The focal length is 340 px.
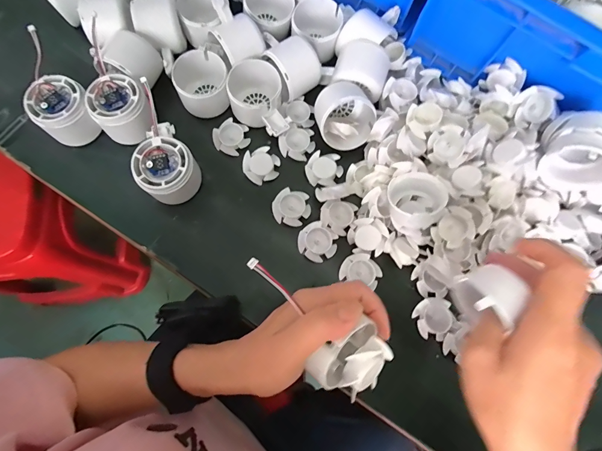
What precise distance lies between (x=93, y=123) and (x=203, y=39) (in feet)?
0.512

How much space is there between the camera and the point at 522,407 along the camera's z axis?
0.626ft

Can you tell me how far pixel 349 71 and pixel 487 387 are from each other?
0.312m

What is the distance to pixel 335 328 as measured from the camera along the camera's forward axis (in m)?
0.212

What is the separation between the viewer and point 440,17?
355 millimetres

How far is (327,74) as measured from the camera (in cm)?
39.5

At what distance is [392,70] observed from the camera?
0.400 meters

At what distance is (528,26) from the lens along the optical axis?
0.314 m

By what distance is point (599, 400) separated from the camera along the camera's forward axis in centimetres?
35.5

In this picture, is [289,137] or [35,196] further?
[35,196]

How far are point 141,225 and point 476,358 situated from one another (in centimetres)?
46.2

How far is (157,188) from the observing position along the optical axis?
31.9cm

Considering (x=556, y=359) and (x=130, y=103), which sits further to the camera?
(x=130, y=103)

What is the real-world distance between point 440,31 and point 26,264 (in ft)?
2.690

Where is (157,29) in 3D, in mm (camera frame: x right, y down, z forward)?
(-161, -219, 373)

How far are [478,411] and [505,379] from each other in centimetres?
2.8

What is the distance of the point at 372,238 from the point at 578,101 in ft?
0.823

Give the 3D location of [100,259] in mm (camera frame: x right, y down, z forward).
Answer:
(-491, 83, 810)

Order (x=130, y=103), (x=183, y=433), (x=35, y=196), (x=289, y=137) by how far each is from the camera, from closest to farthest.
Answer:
1. (x=183, y=433)
2. (x=130, y=103)
3. (x=289, y=137)
4. (x=35, y=196)

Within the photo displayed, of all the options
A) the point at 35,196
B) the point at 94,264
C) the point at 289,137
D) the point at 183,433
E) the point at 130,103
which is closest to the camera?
the point at 183,433

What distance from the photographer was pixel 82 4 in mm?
362

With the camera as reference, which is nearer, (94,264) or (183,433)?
(183,433)

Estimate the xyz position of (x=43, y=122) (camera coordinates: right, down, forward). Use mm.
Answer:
(-257, -103, 330)
